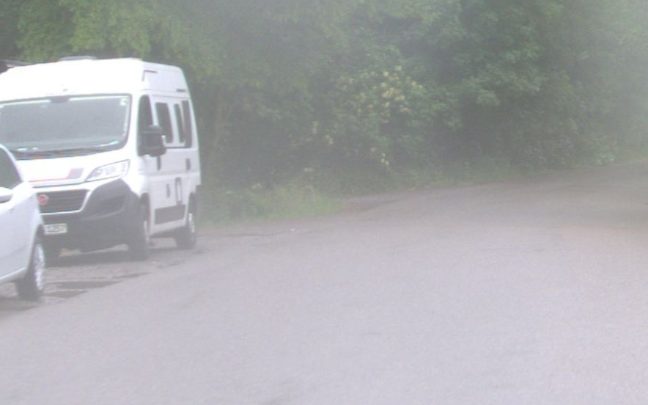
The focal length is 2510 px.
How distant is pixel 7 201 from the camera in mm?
20915

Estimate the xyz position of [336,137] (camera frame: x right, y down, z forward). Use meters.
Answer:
(0.32, -1.64, 64.45)

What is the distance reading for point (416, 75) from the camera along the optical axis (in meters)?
64.0

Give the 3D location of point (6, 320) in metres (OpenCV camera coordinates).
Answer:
(-2.44, 0.90, 19.58)

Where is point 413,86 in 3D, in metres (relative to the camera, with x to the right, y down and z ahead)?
(2.26, -2.90, 63.71)

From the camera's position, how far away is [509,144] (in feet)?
226

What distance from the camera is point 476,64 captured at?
6628cm

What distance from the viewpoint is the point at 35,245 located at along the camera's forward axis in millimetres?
22048

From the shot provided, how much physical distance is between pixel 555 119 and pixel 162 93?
3940 centimetres

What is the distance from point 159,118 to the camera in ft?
97.7

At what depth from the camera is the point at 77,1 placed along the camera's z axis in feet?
153

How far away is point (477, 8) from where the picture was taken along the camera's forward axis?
64.8 metres

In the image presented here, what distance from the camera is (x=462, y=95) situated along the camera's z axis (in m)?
64.4
